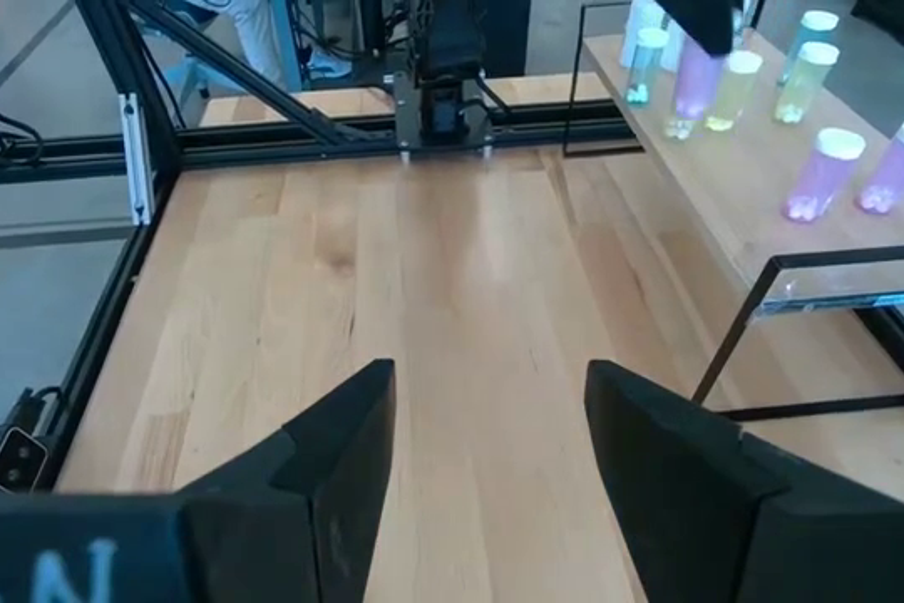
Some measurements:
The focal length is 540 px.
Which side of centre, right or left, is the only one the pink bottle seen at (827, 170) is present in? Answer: right
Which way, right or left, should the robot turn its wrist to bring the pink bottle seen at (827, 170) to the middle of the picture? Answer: right
